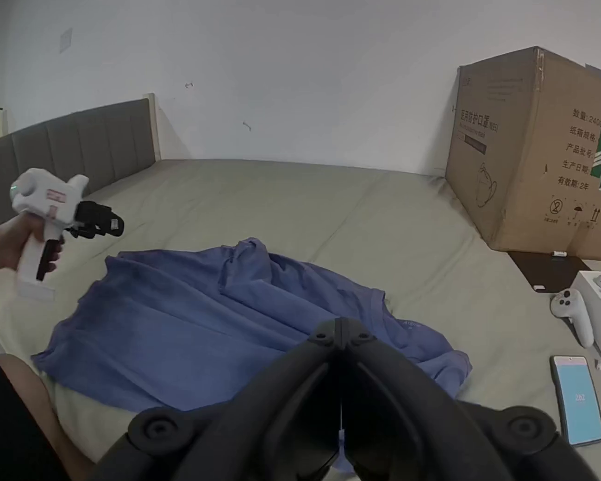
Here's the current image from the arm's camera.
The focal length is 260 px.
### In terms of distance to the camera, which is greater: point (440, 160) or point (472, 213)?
point (440, 160)

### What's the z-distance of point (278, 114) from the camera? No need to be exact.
111 cm

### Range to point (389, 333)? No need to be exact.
35 cm

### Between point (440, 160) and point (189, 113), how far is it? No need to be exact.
127 cm

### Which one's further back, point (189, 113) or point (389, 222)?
point (189, 113)

